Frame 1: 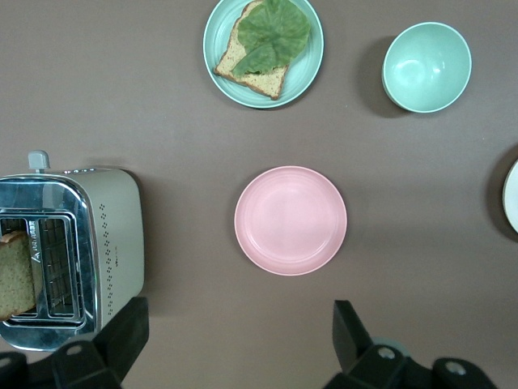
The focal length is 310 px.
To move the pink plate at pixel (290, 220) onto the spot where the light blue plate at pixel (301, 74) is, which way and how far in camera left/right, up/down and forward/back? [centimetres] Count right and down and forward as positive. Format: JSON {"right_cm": 1.6, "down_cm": -25.2, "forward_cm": -4.3}
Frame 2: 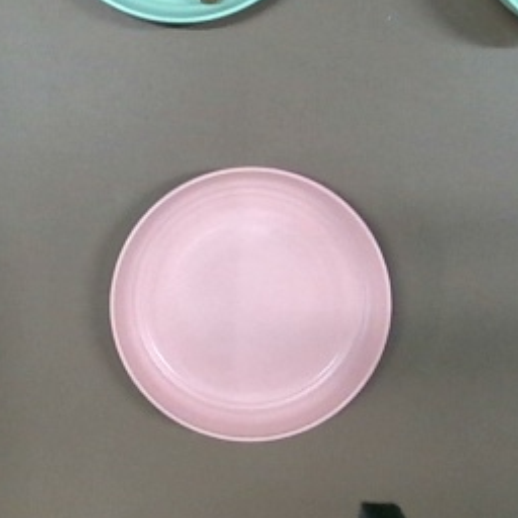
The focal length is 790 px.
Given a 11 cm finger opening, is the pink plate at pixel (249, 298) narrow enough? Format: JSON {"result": false}
